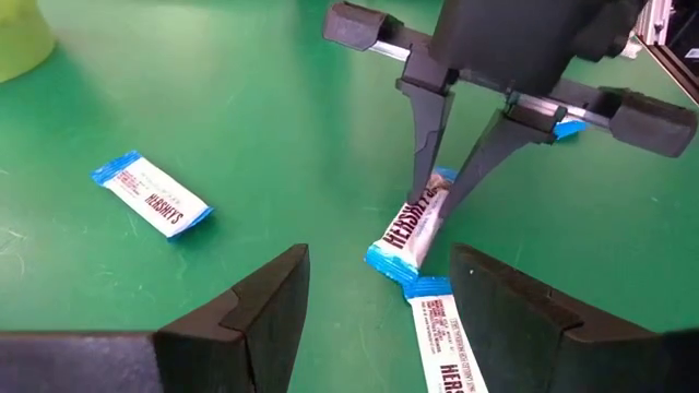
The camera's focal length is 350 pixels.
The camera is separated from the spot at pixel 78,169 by 25 cm.
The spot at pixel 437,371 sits 17 cm from the camera.
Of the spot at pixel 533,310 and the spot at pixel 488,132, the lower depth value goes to the spot at pixel 533,310.
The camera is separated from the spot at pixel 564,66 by 12 cm.
